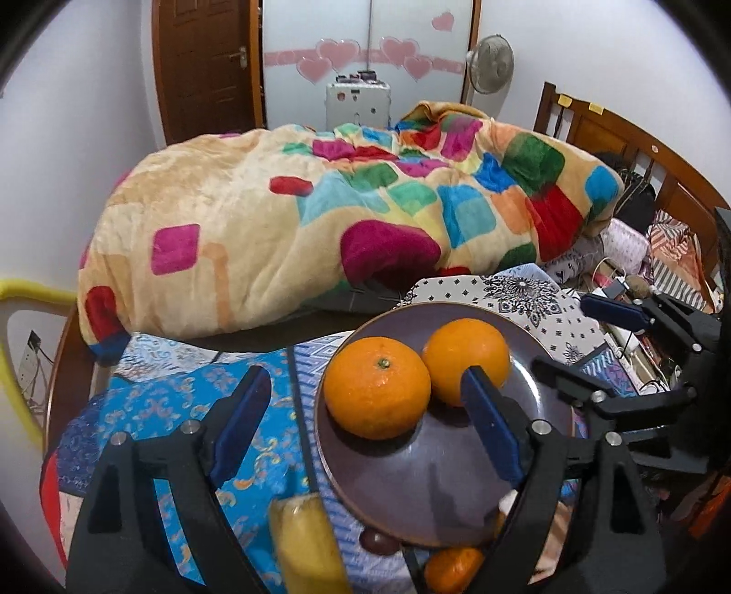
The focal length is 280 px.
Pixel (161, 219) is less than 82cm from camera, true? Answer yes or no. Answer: Yes.
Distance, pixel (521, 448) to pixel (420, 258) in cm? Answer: ~33.7cm
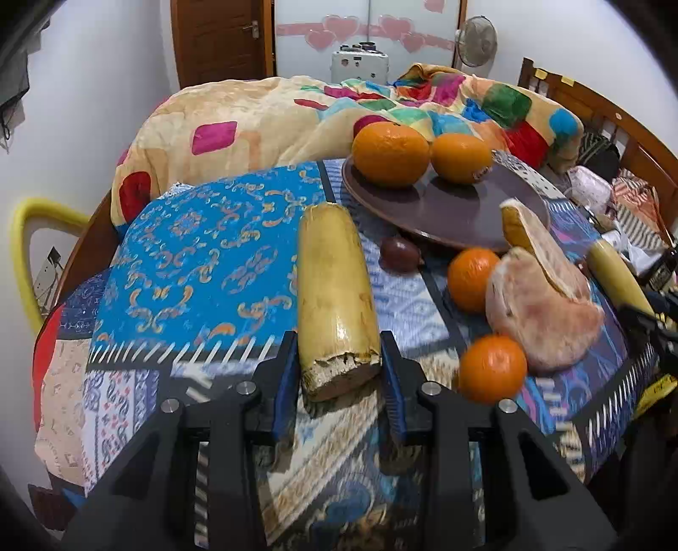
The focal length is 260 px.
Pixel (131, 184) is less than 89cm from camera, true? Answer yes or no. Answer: Yes.
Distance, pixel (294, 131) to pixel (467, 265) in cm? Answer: ~41.4cm
